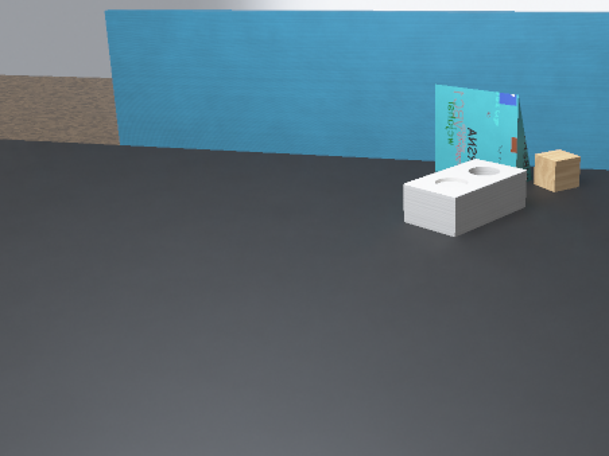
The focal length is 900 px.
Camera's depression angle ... 20 degrees
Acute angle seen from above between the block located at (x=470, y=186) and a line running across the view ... 42 degrees
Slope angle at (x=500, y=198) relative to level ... 90 degrees
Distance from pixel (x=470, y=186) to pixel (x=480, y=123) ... 14.6 centimeters
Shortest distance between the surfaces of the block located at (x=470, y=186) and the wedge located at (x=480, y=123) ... 4.4 centimeters
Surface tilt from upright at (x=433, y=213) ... 0 degrees
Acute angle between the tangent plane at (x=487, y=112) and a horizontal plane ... 90 degrees
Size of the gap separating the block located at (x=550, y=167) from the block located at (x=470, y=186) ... 5.9 centimeters
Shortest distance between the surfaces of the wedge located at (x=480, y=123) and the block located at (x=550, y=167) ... 0.9 centimeters
